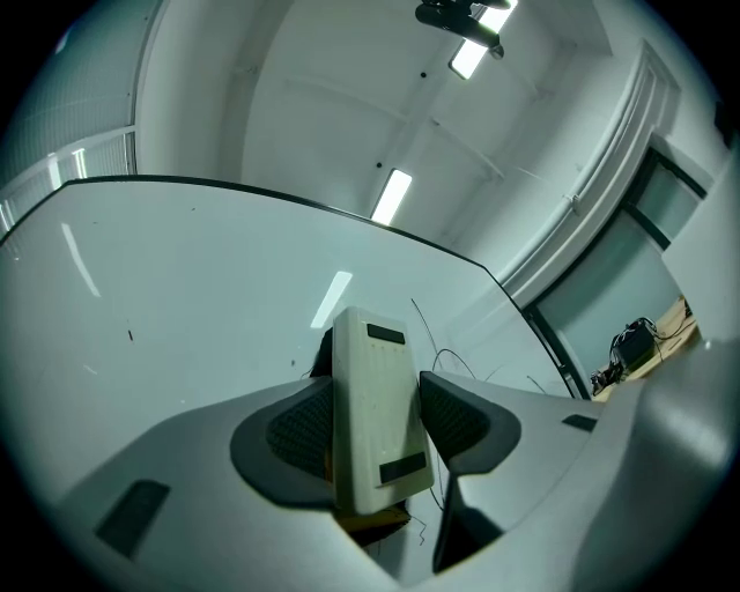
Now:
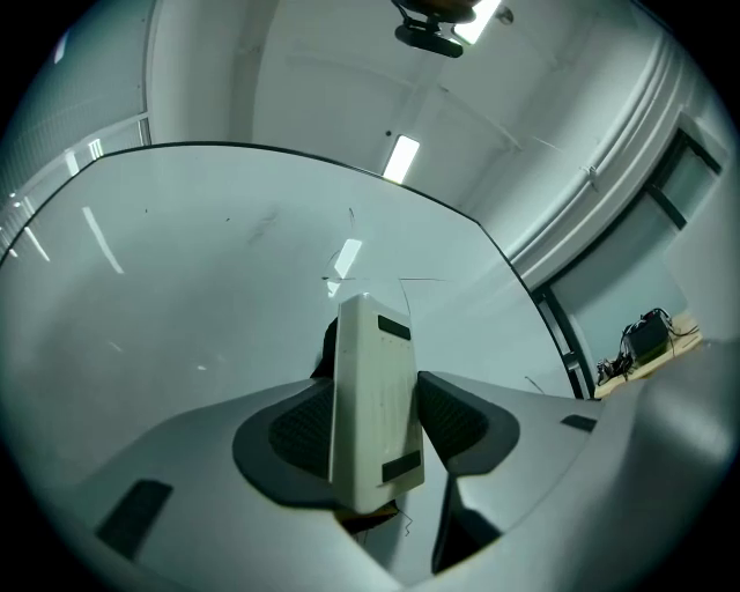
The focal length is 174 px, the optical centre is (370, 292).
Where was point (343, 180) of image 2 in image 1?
[386, 248]
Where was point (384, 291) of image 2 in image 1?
hidden
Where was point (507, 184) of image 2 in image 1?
[491, 211]
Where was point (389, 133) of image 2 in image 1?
[379, 165]
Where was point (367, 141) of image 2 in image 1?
[358, 174]
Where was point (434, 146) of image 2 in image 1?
[423, 177]
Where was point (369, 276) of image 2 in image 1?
hidden
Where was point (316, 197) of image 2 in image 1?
[378, 283]
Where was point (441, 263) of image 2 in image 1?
[485, 335]
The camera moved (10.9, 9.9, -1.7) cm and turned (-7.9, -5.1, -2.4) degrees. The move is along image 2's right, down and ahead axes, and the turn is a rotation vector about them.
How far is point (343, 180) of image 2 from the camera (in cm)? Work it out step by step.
In image 1: (386, 248)
Lens distortion: too large to triangulate
Depth by eye ≈ 29.9 cm
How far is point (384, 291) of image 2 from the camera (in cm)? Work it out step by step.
In image 1: hidden, so can't triangulate
Depth by eye ≈ 18.5 cm
